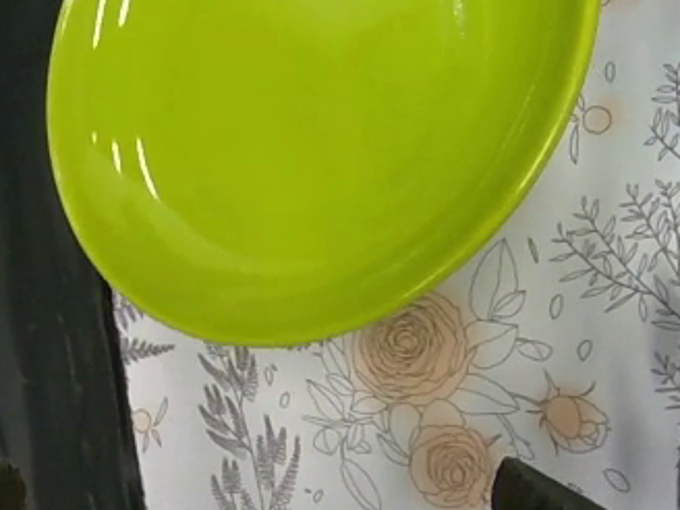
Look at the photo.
Along the line the hand is pointing, how far ahead of the fingertips does the smaller lime green plate at pixel (318, 67) lie? Answer: 11.9cm
Is the closest approach of the TCP's axis to the smaller lime green plate at pixel (318, 67) within 4.7cm? Answer: yes
